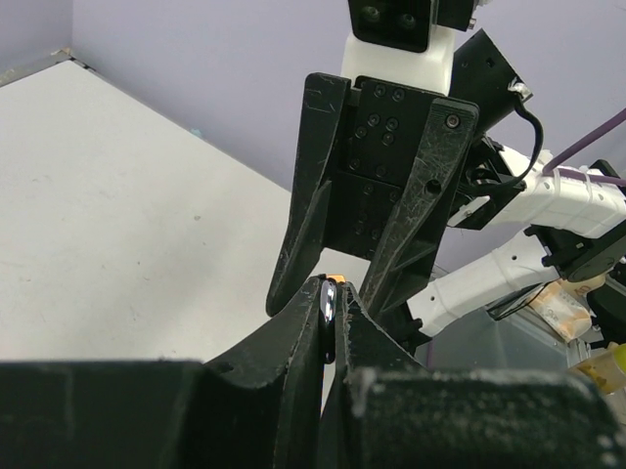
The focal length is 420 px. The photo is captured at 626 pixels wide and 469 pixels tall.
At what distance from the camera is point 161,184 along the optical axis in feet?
2.455

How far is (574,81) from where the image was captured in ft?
2.137

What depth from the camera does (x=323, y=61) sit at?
731 mm

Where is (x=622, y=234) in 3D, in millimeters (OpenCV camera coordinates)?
(330, 0, 422)

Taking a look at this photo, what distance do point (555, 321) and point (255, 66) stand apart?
0.857 m

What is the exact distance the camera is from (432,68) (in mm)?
208

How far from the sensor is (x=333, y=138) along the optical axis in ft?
0.681

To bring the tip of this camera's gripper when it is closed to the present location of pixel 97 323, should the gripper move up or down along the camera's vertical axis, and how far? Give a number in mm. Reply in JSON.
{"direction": "down", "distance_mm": 96}

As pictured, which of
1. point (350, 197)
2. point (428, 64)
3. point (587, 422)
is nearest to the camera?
point (587, 422)

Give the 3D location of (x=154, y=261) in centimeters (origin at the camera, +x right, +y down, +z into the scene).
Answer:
(-23.5, 4.0, 65.0)

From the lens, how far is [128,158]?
2.468ft

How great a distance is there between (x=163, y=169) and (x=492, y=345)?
0.720 metres

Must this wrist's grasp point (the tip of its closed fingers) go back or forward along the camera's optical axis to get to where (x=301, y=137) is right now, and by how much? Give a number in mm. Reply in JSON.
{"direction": "forward", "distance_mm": 63}

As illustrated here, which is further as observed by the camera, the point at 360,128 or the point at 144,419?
the point at 360,128

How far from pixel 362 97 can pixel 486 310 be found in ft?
2.648

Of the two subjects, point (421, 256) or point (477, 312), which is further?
point (477, 312)

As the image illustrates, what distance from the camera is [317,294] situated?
126mm

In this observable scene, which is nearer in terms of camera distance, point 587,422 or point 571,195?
point 587,422

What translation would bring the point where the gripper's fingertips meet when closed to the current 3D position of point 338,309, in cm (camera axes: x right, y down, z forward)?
(0.0, 0.1, -3.6)

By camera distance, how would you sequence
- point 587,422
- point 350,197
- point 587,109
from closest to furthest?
1. point 587,422
2. point 350,197
3. point 587,109

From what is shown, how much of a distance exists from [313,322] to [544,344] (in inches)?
38.77

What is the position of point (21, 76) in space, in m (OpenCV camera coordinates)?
(-0.507, -0.275, 0.776)

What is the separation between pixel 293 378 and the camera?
0.237 feet

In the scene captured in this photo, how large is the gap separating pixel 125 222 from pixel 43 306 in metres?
0.170

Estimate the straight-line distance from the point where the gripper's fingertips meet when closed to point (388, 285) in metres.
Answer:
0.058

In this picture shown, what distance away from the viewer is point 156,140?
80.7cm

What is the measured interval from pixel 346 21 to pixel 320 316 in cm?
67.1
